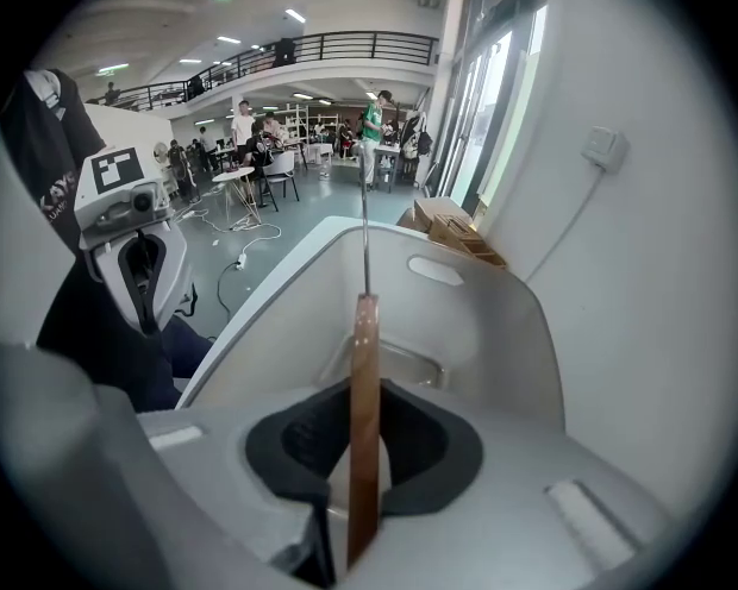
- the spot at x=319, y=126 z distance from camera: 361.8 centimeters
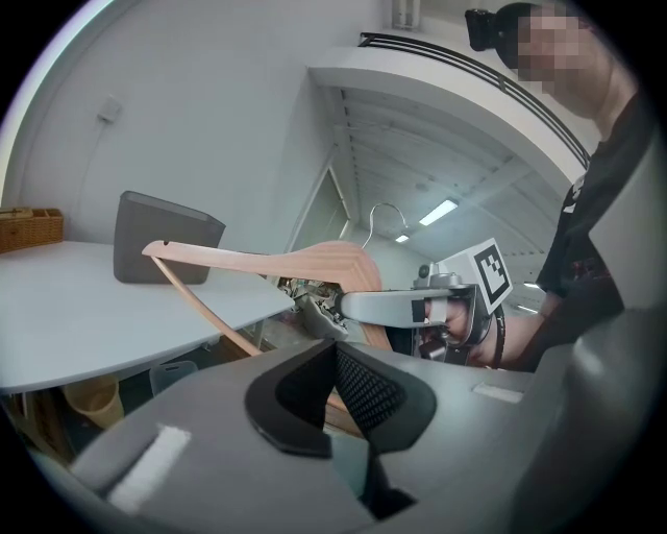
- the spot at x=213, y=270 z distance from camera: 63.9 centimeters
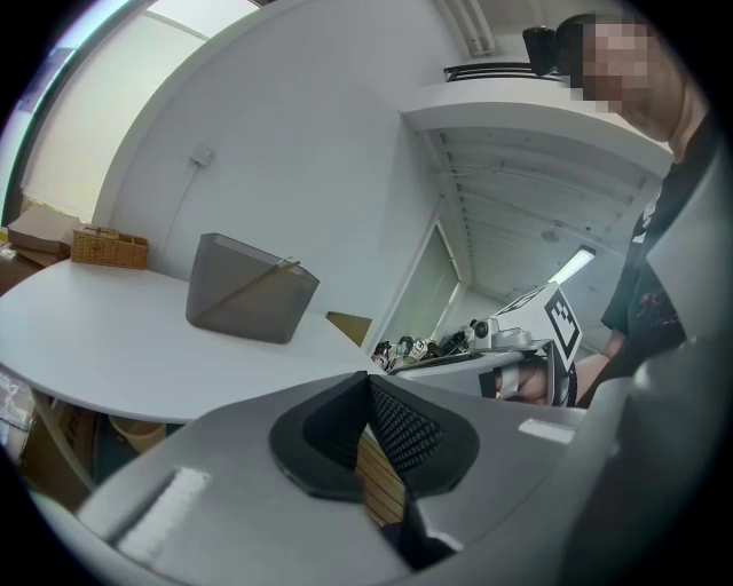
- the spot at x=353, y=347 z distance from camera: 78.7 centimeters
